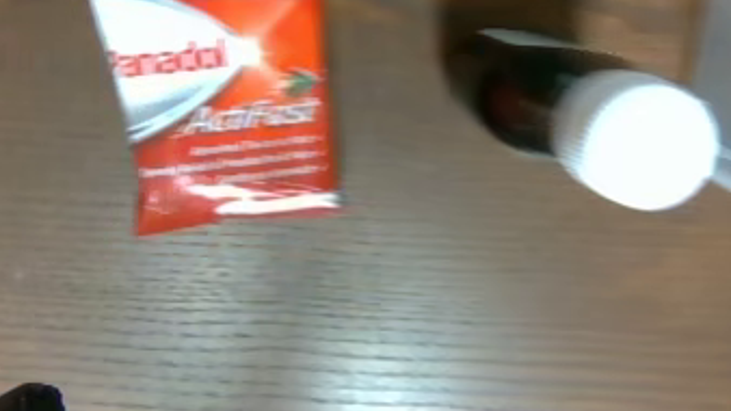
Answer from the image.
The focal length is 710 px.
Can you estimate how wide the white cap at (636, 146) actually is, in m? 0.038 m
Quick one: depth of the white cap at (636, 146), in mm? 159 mm, roughly.
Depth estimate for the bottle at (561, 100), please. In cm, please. Somewhere near 17.1 cm.
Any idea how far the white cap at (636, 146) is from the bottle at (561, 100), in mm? They're about 22 mm apart.
